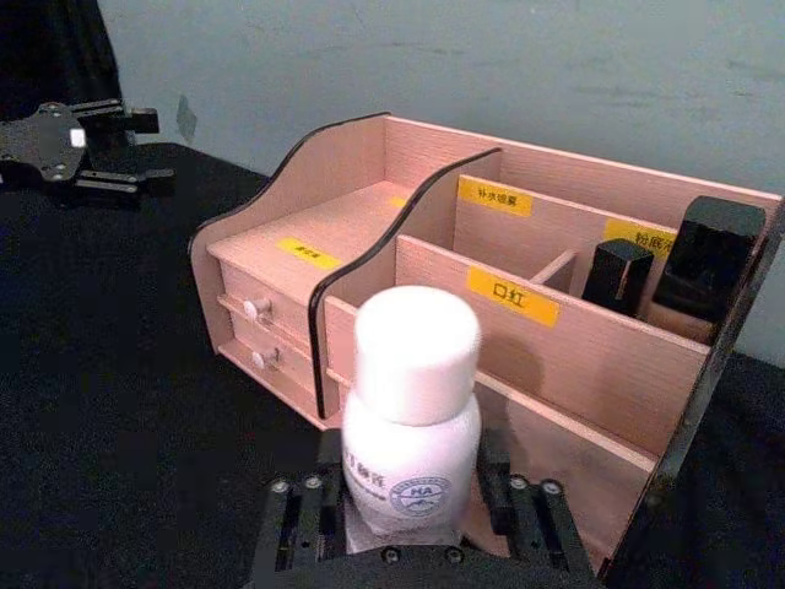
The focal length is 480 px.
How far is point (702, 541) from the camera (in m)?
0.227
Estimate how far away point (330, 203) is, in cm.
37.1
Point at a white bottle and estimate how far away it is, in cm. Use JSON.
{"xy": [412, 411], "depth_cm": 12.4}
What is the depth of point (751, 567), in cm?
21.7
